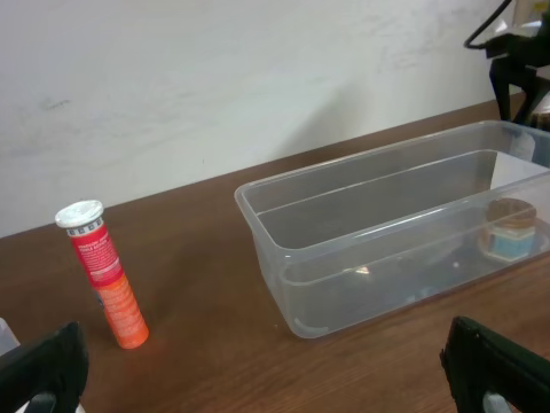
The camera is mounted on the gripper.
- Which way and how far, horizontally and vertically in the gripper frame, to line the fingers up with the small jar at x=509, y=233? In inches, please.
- 8.6 inches to the right, 3.8 inches down
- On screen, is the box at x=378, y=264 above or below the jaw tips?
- above
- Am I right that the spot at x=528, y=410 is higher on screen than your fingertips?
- no
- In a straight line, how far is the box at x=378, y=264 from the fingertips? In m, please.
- 0.217 metres
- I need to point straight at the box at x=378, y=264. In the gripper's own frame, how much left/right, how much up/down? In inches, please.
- 3.4 inches to the right, 3.8 inches down
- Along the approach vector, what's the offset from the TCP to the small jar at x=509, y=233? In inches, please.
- 8.7 inches
